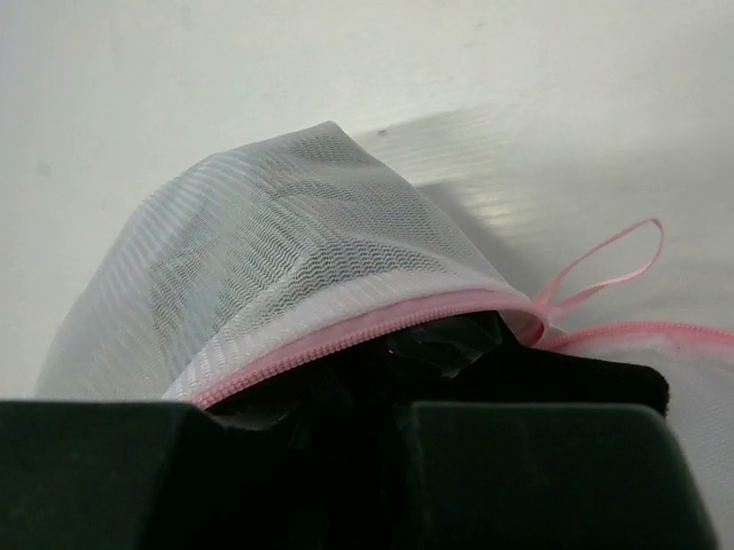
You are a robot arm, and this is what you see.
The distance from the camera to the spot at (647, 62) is 17.2 centimeters.
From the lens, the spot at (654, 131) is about 17.1 centimeters away.
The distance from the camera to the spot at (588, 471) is 3.1 centimeters.
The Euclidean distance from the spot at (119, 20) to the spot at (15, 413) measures 35.6 centimeters.
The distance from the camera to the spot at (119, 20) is 30.3 centimeters.
